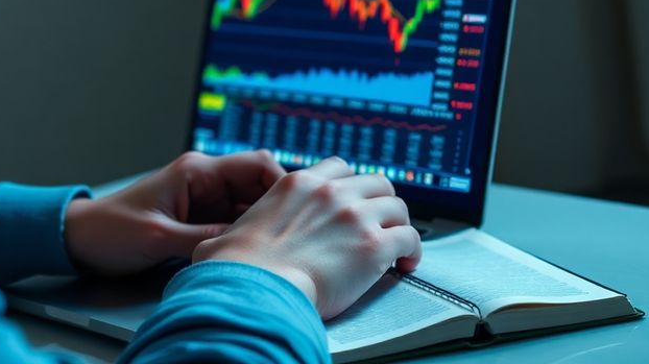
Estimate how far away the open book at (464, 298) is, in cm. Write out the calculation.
Endpoints: (329, 346), (624, 294)
True size ≈ 21.4 cm
Apparent size = √((624 - 329)² + (346 - 294)²) = 300 px
Focal length ≈ 1040 px
Depth = focal length × true size / apparent size = 1040 × 21.4 / 300 = 74.2 cm
